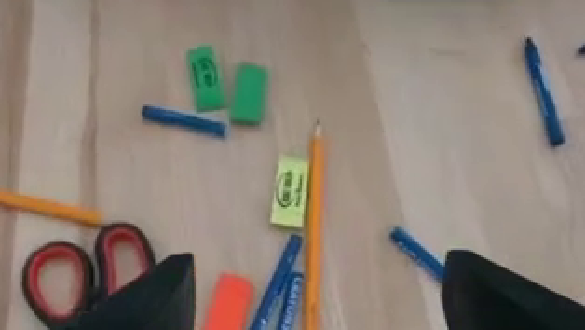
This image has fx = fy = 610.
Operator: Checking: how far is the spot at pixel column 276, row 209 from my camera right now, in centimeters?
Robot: 36.4 centimetres
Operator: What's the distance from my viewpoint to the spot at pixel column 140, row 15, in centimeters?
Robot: 43.3 centimetres
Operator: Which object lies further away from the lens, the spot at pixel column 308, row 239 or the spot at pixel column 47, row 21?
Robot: the spot at pixel column 47, row 21
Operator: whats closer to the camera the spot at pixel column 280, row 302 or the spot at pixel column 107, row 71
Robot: the spot at pixel column 280, row 302
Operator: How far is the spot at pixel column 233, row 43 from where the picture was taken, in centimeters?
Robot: 42.8 centimetres
